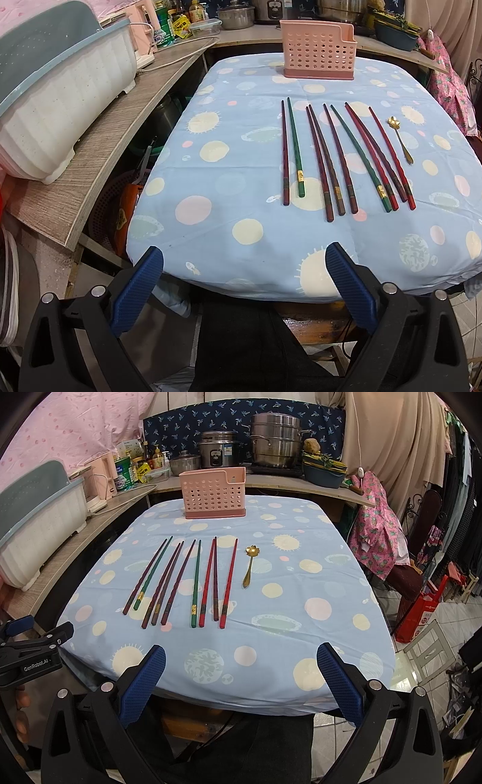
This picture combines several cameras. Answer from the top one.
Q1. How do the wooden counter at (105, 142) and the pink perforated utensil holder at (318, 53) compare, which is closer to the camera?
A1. The wooden counter

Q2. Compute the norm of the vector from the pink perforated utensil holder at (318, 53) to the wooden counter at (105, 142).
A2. Roughly 48.5 cm

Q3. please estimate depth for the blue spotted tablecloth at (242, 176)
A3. Roughly 29.1 cm

